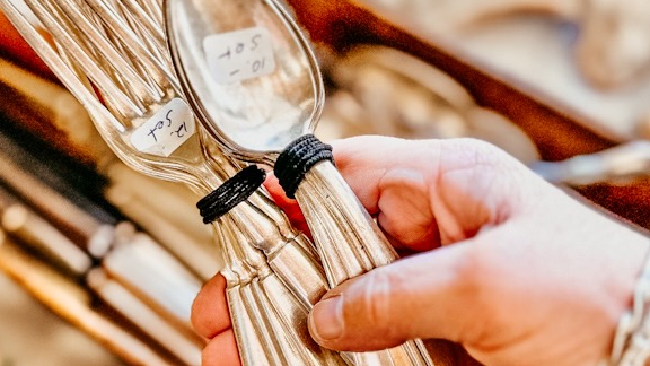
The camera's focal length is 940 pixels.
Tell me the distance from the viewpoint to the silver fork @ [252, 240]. 24.1 cm
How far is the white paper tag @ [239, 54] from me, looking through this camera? 24.0 cm
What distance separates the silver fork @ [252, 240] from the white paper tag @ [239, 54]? 4.7 cm
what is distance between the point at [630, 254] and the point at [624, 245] 0.3 cm
